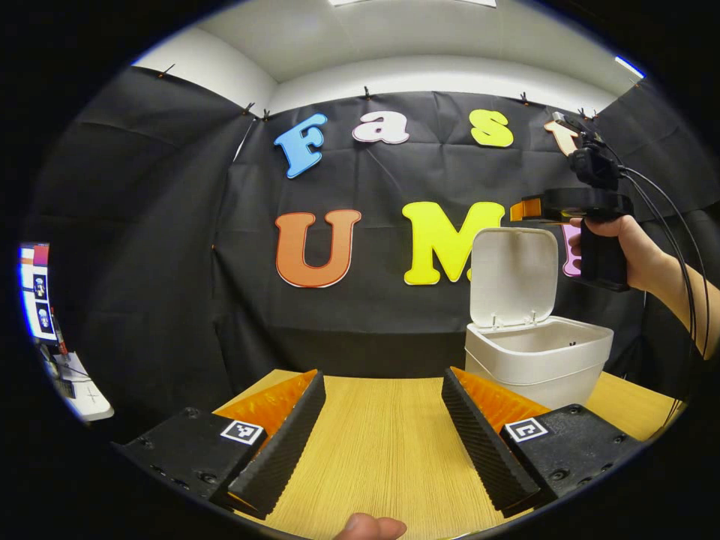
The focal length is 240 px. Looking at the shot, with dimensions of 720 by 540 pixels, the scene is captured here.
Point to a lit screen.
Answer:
(37, 289)

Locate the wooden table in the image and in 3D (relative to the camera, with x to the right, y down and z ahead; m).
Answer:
(382, 450), at (0.028, 0.381, 0.324)

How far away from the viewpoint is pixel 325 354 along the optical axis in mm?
708

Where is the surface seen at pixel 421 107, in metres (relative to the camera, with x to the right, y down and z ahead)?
(0.219, -0.744, 0.729)

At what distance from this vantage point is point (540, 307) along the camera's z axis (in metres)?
0.345

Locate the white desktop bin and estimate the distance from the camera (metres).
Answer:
(539, 360), 0.181 metres

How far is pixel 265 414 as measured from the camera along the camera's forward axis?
0.089m

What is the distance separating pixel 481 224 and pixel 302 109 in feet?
3.006

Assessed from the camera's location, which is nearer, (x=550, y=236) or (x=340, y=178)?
(x=550, y=236)

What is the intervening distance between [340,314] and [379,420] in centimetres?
37.2

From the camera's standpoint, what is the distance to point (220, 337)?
2.311 ft

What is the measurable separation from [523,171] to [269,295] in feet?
3.332

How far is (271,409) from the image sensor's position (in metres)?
0.094

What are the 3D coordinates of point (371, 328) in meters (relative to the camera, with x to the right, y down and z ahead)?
(0.032, 0.199, 0.692)

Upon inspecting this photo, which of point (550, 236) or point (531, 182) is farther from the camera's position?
point (531, 182)

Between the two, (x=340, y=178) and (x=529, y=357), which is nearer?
(x=529, y=357)

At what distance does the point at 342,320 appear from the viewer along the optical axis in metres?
0.710

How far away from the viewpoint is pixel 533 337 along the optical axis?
1.113 ft

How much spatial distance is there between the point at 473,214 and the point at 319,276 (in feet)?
1.762

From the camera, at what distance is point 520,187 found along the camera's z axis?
651 millimetres
